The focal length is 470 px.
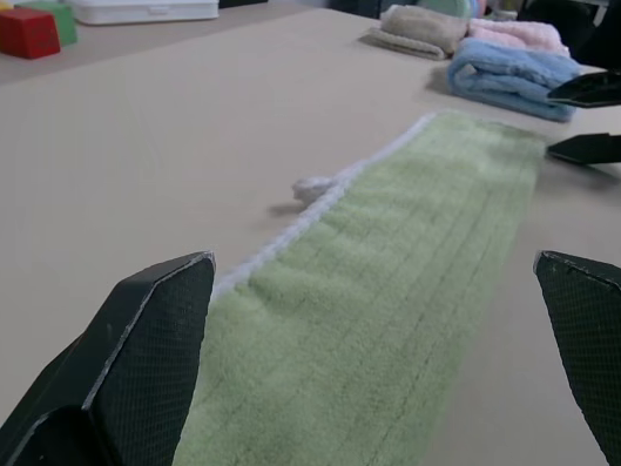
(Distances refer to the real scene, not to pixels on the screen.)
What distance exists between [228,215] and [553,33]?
0.59 m

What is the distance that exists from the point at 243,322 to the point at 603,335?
0.457 ft

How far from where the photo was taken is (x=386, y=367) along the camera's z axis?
0.591 feet

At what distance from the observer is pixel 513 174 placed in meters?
0.35

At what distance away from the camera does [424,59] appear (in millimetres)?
631

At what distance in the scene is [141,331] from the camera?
2.71 inches

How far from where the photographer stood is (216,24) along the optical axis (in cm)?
67.2

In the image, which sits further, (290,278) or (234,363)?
(290,278)

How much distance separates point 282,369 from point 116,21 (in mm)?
594

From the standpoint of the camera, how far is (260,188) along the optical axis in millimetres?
293

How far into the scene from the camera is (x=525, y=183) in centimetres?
33.6

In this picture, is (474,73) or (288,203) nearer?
(288,203)

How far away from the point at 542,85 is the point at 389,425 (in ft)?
1.46

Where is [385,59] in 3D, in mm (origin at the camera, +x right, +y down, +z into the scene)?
(100, -231, 606)

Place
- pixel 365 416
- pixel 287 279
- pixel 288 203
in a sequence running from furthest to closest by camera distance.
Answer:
pixel 288 203
pixel 287 279
pixel 365 416

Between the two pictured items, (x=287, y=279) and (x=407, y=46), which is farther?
(x=407, y=46)

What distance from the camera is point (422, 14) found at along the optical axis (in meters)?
0.66

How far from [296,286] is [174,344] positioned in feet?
0.44

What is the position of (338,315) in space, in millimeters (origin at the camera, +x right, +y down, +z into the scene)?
(12, 36, 201)

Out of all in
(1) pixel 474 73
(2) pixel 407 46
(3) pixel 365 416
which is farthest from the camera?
(2) pixel 407 46

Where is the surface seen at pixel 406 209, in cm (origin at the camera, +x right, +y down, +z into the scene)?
(5.9, -1.5, 28.3)

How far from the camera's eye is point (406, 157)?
0.34 meters
